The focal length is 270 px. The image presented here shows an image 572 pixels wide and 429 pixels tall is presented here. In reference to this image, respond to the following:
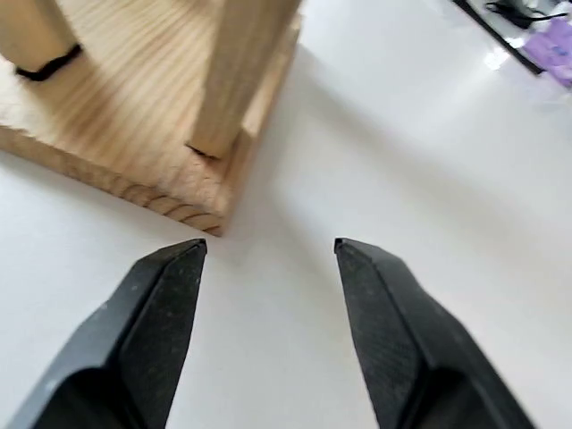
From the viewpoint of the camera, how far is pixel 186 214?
0.14 m

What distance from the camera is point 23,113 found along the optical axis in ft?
0.41

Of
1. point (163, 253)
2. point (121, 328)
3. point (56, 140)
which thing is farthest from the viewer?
point (56, 140)

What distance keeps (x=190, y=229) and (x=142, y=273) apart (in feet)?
0.24

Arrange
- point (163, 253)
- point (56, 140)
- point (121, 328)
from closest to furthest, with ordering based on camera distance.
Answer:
point (121, 328), point (163, 253), point (56, 140)

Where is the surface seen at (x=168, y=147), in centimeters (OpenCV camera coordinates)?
(-6.0, -4.4, 14.5)

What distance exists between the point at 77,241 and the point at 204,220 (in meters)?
0.06

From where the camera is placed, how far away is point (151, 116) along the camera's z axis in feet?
0.49

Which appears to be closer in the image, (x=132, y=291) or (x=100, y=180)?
(x=132, y=291)

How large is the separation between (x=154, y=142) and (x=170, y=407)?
124 mm

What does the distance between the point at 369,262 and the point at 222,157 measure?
112 mm

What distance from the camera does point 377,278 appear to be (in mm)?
67

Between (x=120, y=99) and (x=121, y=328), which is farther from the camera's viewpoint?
(x=120, y=99)

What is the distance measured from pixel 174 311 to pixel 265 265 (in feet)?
0.23

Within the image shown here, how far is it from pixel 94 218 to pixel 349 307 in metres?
0.12

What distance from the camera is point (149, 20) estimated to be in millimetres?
192

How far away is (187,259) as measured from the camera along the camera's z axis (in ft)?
0.27

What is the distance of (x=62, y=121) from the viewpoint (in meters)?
0.13

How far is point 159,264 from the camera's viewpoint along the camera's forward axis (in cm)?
7.1

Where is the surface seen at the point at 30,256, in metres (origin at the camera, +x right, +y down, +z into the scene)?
(-0.106, 0.011, 0.114)

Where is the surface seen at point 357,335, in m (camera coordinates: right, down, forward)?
(0.023, 0.032, 0.081)

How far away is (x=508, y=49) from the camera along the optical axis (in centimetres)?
47.6

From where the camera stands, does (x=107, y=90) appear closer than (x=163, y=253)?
No
